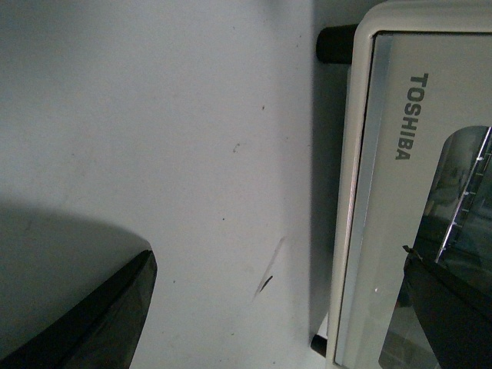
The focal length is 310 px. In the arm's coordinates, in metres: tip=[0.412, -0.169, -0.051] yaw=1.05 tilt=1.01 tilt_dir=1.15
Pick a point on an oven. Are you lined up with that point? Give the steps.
Oven: pixel (380, 254)
Spot straight below the gripper: (203, 226)
Error right in the picture ≈ 0.082 m
Error up in the picture ≈ -0.041 m
Picture right, in the arm's axes = (cos(yaw), sin(yaw)) = (cos(1.05), sin(1.05)) = (0.498, 0.867)
Picture up, in the arm's axes = (-sin(yaw), cos(yaw)) = (-0.867, 0.498)
Move = error right × picture right + error up × picture up = 0.082 × (0.498, 0.867) + (-0.041) × (-0.867, 0.498) = (0.076, 0.051) m
Goal = tip + move = (0.412, -0.169) + (0.076, 0.051) = (0.488, -0.118) m
Distance to move = √(0.076² + 0.051²) = 0.092 m
Lined up (within 0.02 m)? 0.092 ≥ 0.02, so no
